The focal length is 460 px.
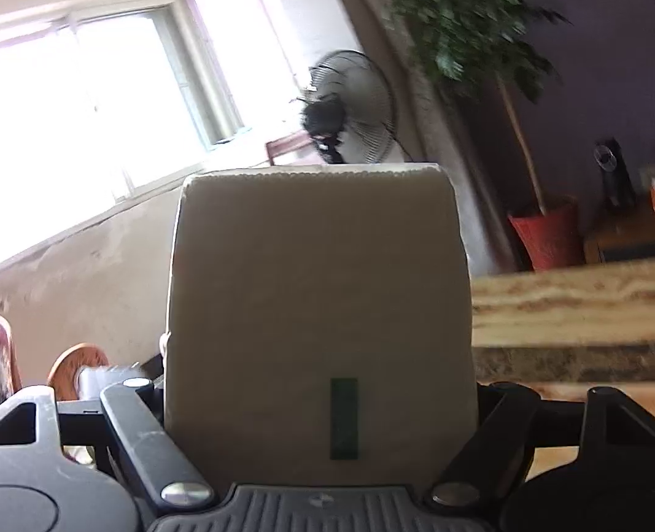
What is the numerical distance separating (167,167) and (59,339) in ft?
4.059

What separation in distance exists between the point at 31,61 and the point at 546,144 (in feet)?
9.065

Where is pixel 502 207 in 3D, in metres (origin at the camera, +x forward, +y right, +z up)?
(1.636, 0.660, 0.217)

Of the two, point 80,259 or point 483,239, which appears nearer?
point 483,239

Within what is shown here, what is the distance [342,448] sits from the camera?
0.086 metres

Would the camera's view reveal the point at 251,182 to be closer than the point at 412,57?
Yes

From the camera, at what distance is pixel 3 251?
6.522 feet

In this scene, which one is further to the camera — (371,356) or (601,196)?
(601,196)

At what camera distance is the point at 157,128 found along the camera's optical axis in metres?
2.672

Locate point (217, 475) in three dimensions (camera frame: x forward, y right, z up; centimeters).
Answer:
(8.5, -2.2, -4.3)

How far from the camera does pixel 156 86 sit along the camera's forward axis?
267.5 centimetres

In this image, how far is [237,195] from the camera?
3.75 inches

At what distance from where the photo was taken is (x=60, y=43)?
7.290 ft

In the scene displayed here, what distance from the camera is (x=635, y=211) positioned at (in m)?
1.311

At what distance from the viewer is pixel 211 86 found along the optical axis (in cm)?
287.2

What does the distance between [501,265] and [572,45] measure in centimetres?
87.9

